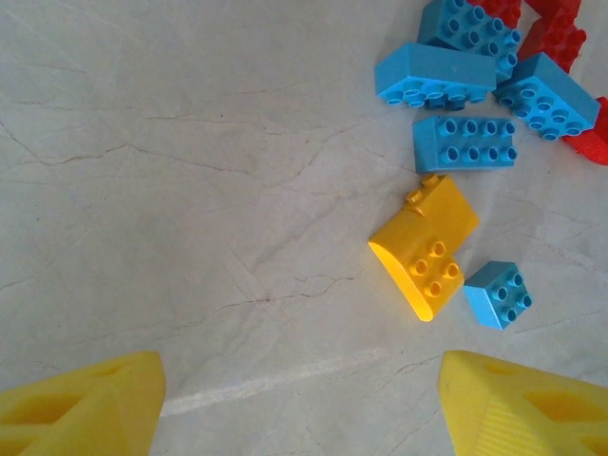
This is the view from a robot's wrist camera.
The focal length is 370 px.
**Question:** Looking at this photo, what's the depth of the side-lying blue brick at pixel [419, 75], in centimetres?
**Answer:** About 19.7 centimetres from the camera.

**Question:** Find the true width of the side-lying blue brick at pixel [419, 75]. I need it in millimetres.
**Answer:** Looks like 35 millimetres.

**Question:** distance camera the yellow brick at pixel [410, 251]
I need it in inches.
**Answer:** The camera is 8.2 inches from the yellow brick at pixel [410, 251].

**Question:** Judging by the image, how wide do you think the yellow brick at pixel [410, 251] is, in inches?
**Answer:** It's about 1.4 inches across.

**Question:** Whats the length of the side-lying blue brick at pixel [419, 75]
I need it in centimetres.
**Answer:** 7.0 centimetres end to end.

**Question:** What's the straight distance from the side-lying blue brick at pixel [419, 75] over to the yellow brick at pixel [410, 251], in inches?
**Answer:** Just about 3.7 inches.

